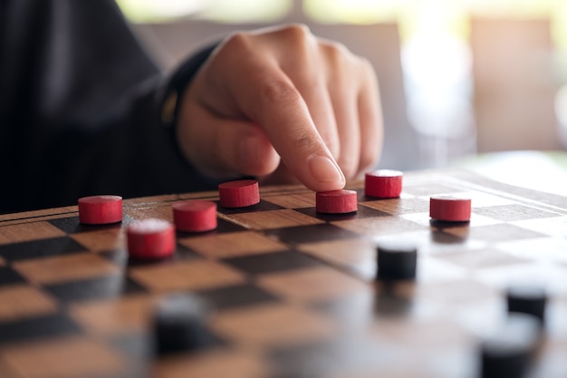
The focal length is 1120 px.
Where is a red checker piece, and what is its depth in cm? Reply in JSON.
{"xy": [150, 238], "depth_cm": 48.0}
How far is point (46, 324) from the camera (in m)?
0.415
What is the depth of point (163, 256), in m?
0.486
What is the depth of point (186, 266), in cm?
47.5
